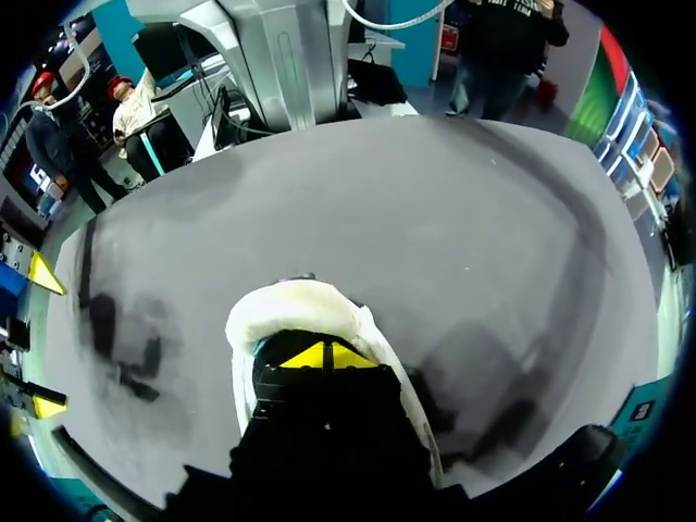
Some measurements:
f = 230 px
Give the depth of the point at (218,288) relative to the camera. Give it in cm. Number only. 20.7
For the point at (433,320) and the point at (270,110), whose distance to the camera is larger? point at (270,110)
From the camera, how far is the point at (318,111)? Give it in cm. Number only. 57.1
How much distance separates the camera from the point at (454,414)? Give it in cm. Number only. 14.4
Which sits in front relative to the camera, the point at (198,306) or the point at (467,396)? point at (467,396)
